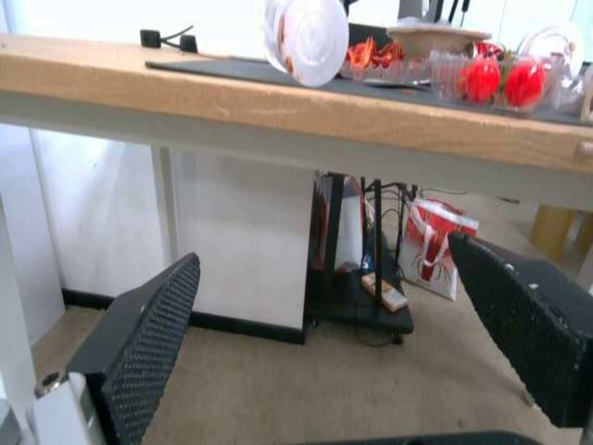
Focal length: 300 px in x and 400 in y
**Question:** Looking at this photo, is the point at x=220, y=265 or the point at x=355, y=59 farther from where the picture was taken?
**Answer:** point at x=220, y=265

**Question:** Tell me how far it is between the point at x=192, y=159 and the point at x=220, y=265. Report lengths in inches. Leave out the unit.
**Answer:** 11.0

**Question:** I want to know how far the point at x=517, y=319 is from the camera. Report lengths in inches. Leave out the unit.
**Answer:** 3.2

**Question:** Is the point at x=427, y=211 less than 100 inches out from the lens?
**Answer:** Yes

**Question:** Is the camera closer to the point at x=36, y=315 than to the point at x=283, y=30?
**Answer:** No

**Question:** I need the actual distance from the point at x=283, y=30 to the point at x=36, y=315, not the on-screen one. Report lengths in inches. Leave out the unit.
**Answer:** 46.1

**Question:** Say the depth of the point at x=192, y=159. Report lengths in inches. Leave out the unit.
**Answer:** 36.0

